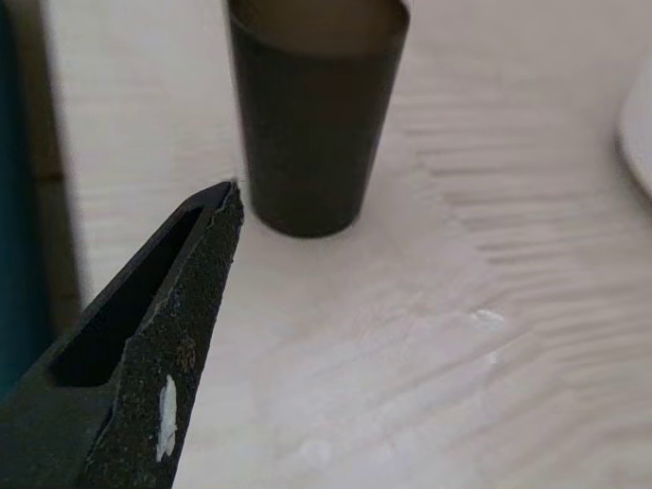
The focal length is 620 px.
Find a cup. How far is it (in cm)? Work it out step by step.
Position in the image: (317, 97)
Opposite edges: (237, 101), (389, 101)
Span in pixels = 389 - 237 = 152 px
Real span: about 6.5 cm
Depth = focal length * real span / span in pixels = 620 * 6.5 / 152 = 26.5 cm
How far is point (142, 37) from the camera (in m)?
0.41
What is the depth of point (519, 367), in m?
0.28
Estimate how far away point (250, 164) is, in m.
0.30
